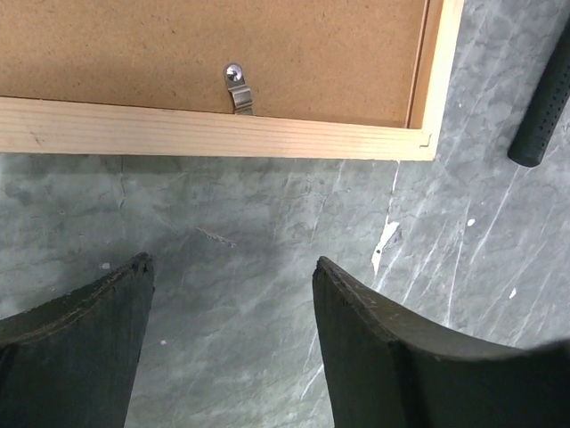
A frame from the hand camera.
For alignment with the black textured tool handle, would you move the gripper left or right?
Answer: Right.
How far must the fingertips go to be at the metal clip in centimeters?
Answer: 6.4 cm.
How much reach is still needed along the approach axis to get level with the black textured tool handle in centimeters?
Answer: 14.5 cm.
